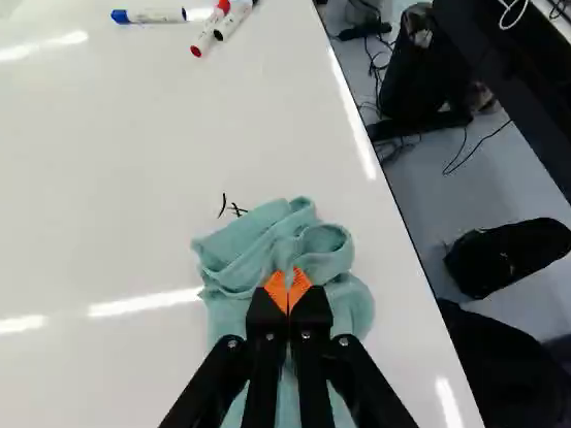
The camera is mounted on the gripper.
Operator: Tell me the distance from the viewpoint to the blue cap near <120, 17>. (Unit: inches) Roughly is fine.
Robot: About 16 in.
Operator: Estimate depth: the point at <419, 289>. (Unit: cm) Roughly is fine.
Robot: Its depth is about 24 cm.
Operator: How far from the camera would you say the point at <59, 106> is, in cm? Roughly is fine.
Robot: I'd say 34 cm.
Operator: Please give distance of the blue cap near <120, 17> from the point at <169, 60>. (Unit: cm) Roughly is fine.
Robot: They're about 13 cm apart.
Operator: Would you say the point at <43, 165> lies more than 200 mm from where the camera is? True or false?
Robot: True.
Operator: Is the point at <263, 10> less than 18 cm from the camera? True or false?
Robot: False.
